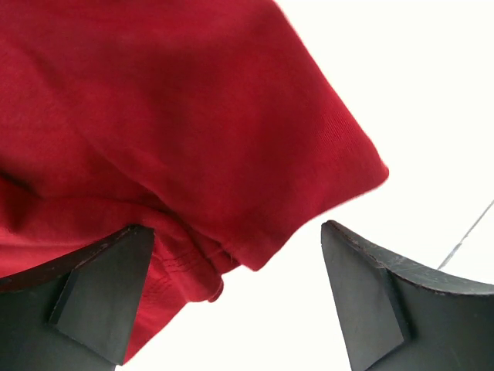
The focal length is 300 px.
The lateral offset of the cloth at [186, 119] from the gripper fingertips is 1.9 centimeters to the left.
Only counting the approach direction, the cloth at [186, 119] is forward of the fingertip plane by 1.4 centimeters.
